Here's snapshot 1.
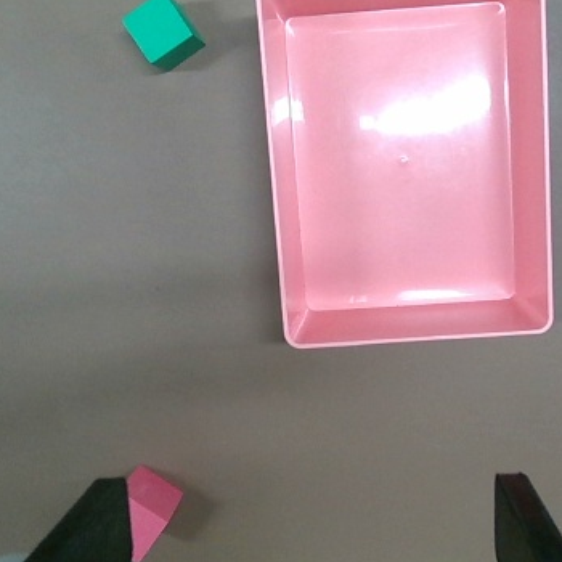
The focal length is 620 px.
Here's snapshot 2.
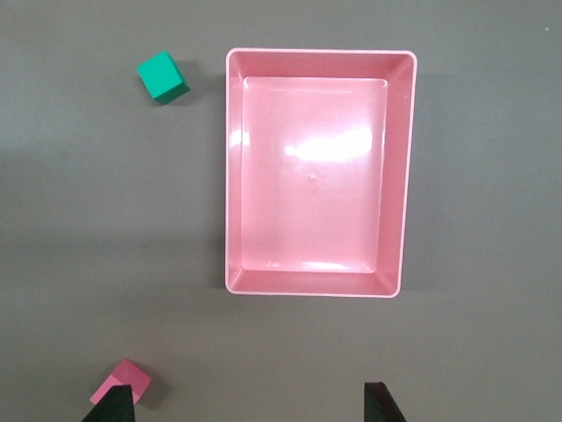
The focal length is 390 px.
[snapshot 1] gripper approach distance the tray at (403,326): 42.9 centimeters
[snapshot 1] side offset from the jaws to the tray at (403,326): right: 6.3 centimeters
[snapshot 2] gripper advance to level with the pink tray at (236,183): 43.5 centimeters
